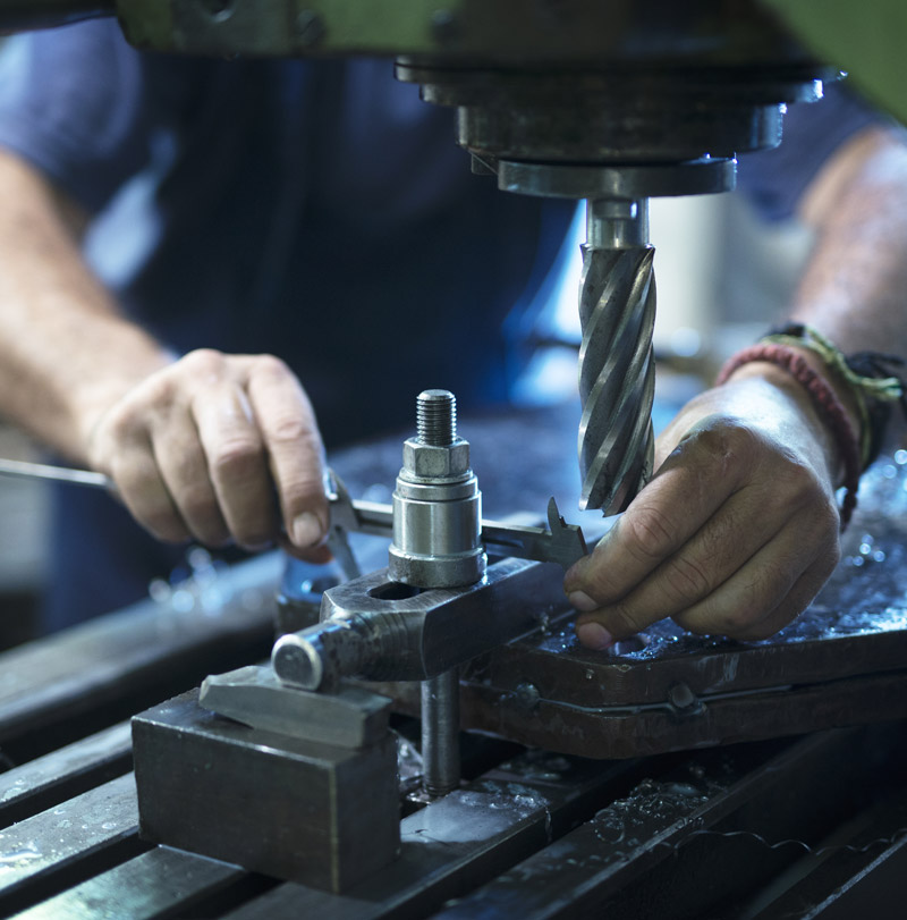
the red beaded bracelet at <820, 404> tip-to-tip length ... 3 inches
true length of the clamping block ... 3 inches
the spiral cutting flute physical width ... 1 inch
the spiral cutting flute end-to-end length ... 4 inches
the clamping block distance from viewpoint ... 23 inches
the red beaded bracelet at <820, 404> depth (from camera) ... 30 inches
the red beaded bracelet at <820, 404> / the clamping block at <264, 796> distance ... 12 inches
